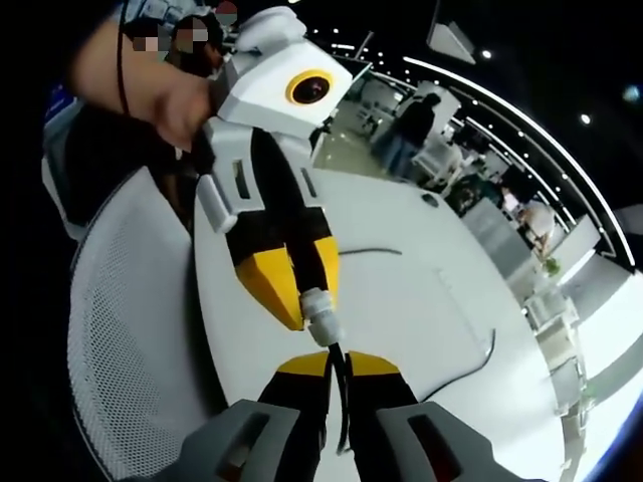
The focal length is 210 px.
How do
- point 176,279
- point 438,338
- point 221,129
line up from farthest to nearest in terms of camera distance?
point 438,338
point 176,279
point 221,129

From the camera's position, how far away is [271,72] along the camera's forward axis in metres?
0.080

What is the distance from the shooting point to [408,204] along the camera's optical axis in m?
0.784

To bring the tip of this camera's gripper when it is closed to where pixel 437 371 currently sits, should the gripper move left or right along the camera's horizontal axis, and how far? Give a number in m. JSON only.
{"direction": "right", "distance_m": 0.209}

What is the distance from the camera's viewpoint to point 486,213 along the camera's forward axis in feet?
3.020

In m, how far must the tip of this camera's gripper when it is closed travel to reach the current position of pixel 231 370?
0.186

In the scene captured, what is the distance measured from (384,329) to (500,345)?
1.633ft

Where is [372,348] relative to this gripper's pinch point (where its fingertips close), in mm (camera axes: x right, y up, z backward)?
(65, -105, -198)

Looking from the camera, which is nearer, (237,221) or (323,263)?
(237,221)

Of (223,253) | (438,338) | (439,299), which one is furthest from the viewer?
(439,299)

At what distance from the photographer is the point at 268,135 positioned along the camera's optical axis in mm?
127

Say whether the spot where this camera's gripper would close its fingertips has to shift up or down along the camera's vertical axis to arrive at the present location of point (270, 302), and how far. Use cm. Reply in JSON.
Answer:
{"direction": "up", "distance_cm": 3.4}

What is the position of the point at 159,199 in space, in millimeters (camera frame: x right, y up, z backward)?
(-248, 72, -225)

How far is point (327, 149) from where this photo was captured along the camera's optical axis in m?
2.788

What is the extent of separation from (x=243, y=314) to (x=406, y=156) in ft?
11.067

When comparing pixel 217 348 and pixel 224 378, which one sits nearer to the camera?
pixel 224 378

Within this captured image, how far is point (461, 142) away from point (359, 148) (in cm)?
179.8

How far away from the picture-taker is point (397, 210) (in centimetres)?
70.0

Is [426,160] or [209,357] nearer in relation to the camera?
[209,357]

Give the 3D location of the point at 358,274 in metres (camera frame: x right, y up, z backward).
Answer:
(0.054, -0.051, -0.424)

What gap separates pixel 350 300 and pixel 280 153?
11.72 inches

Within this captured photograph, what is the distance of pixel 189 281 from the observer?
0.275 meters

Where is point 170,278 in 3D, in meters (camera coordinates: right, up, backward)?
(-0.234, -0.042, -0.242)

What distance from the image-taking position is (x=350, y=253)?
0.454 m

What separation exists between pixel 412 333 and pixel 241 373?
0.317 m

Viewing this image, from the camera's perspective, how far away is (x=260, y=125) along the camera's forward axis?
11.4 centimetres

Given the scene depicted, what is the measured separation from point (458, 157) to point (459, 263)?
2.507m
